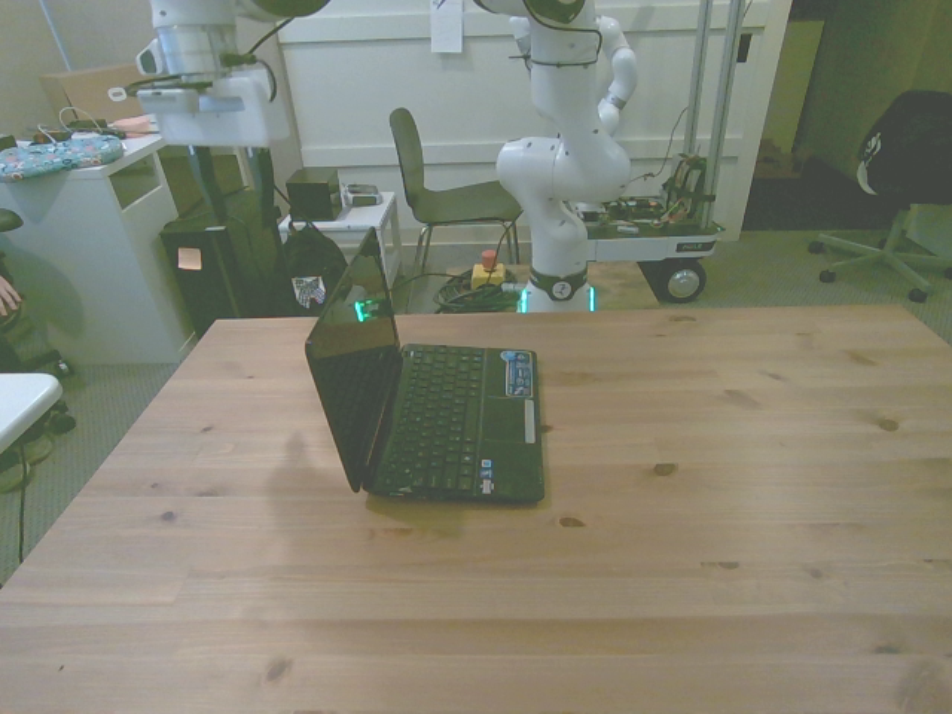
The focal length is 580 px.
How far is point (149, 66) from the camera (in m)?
0.68
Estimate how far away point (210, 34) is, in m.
0.63
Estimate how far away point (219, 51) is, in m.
0.64
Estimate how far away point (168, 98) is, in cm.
70.9
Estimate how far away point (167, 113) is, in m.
0.72
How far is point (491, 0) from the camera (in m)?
0.88
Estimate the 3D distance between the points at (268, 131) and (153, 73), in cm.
16.4
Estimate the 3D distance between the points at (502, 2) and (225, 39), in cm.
42.1
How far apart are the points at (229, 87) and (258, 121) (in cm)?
4.9
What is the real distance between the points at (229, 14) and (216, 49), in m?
0.05
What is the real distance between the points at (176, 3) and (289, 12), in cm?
12.0
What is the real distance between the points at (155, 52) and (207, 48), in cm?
6.8
